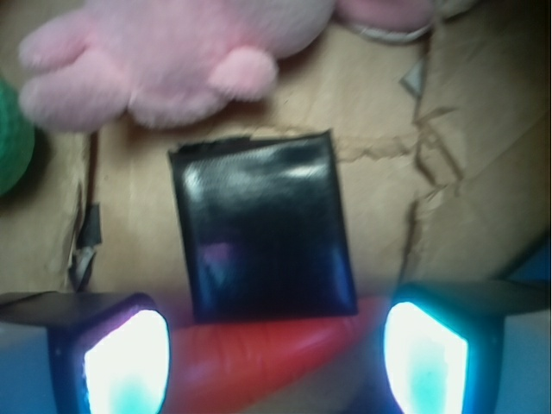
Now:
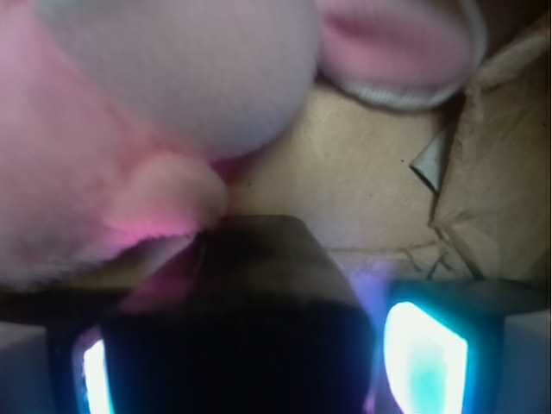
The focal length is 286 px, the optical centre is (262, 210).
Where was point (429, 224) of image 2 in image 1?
[413, 122]
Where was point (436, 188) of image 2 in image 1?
[419, 93]
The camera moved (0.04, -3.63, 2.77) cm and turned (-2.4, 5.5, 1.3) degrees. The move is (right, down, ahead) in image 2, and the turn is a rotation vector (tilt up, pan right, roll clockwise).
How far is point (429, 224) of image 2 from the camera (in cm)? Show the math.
Match in image 1: (413, 122)
Lens distortion: small
With the camera's turn undone = (413, 122) rotated by (2.4, -5.5, -1.3) degrees = (379, 110)
Parallax in y = 110 - 224 = -114 px
Pixels from centre = 110 - 210 = -100 px
Depth = (focal length * move down - pixels from centre * move ahead) / parallax = (286 * (-3.63) - (-100) * 2.77) / (-114) = (-1038.18 - (-277)) / (-114) = -761.18 / (-114) = 6.7 cm
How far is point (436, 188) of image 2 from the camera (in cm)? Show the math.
Match in image 1: (419, 93)
Lens distortion: too large to triangulate
Depth by eye: about 6.2 cm
